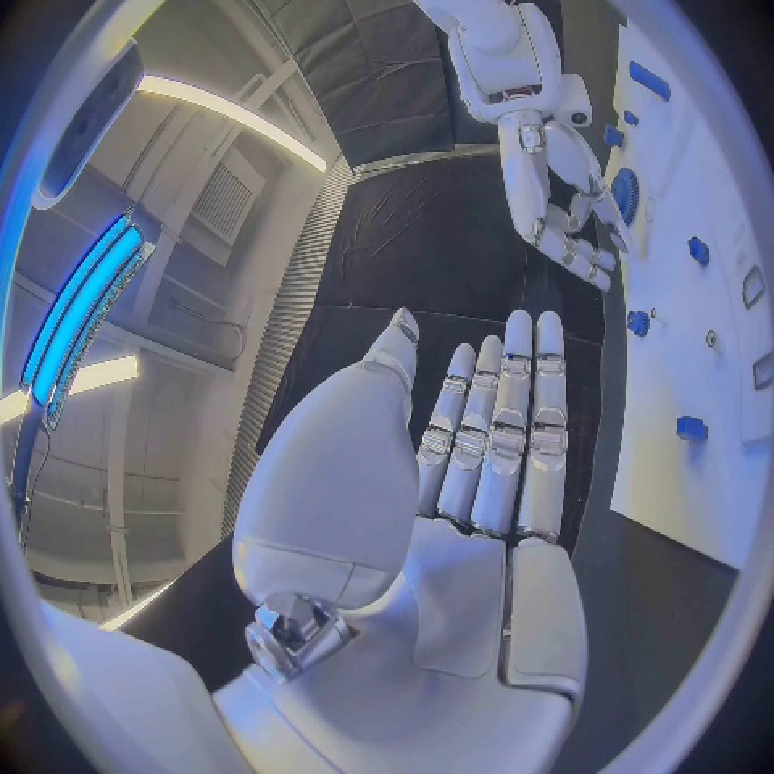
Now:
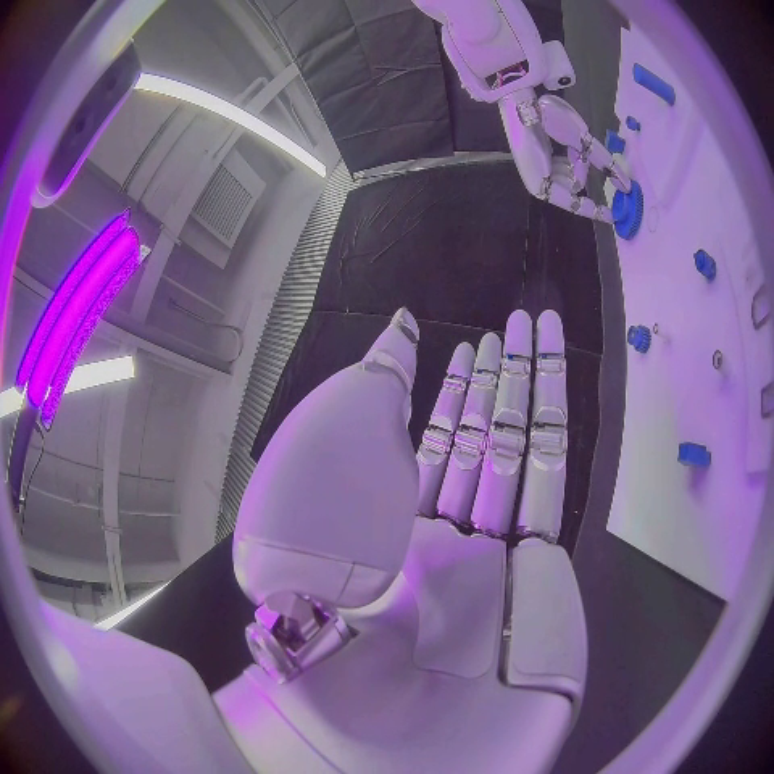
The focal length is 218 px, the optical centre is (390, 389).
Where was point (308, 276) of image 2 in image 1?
[310, 271]
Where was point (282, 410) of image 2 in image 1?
[286, 406]
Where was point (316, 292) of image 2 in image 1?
[318, 287]
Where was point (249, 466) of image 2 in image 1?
[253, 462]
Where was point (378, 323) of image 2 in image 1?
[380, 318]
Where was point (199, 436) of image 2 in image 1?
[203, 433]
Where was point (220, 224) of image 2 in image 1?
[220, 222]
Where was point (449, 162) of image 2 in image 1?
[449, 154]
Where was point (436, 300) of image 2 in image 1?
[438, 293]
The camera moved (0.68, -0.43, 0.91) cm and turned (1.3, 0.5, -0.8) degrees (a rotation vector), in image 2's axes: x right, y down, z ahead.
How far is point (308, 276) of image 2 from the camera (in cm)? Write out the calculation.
Match in image 1: (310, 271)
Lens distortion: too large to triangulate
Depth ≈ 125.0 cm
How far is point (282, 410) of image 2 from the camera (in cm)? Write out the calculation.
Match in image 1: (286, 406)
Lens distortion: small
Without the rotation = (286, 406) rotated by (-1.3, -0.5, 0.8) degrees = (283, 410)
Shift in x = 283 − 282 = 1 px, too small to triangulate
Depth ≈ 106.7 cm
